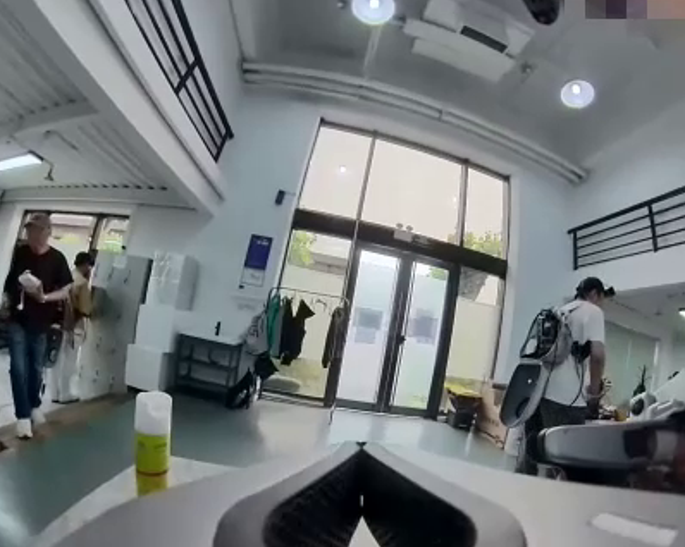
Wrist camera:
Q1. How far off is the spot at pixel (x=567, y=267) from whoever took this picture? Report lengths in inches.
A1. It's 144.8 in away.

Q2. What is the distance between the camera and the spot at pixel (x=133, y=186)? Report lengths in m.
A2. I'd say 3.249 m.

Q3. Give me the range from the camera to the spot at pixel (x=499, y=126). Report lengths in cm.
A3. The spot at pixel (x=499, y=126) sits about 362.5 cm away.

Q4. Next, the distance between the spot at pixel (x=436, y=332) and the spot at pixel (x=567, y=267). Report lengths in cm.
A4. About 273.9 cm, straight-line.

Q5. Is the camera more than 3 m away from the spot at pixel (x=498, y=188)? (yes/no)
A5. Yes

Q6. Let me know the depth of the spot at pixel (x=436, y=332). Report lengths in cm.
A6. Roughly 359.3 cm from the viewpoint.

